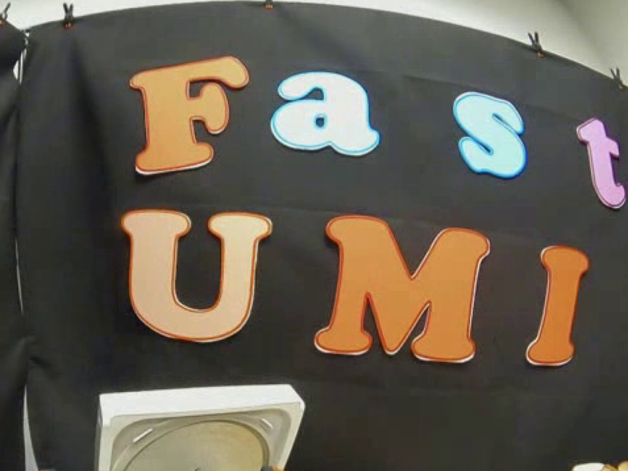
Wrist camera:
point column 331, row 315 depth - 87.7 centimeters
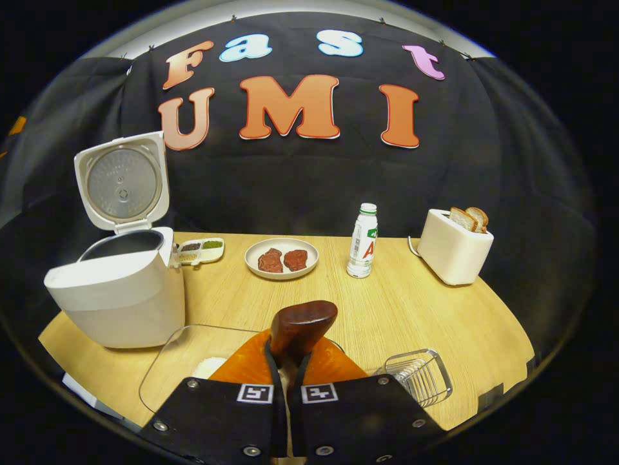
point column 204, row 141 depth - 65.7 centimeters
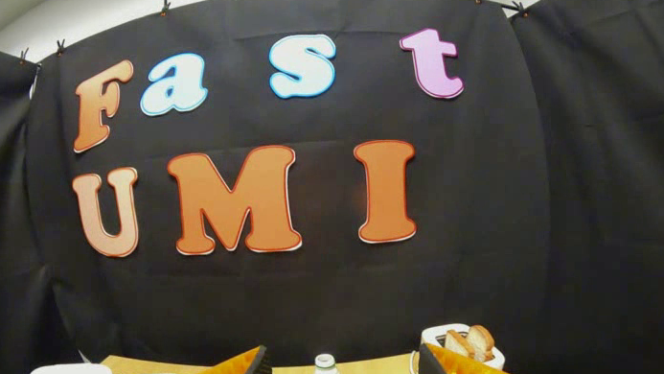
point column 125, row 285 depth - 77.4 centimeters
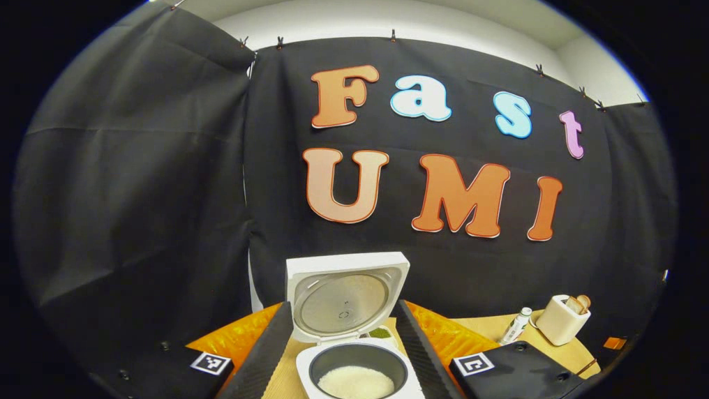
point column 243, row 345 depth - 7.9 centimeters
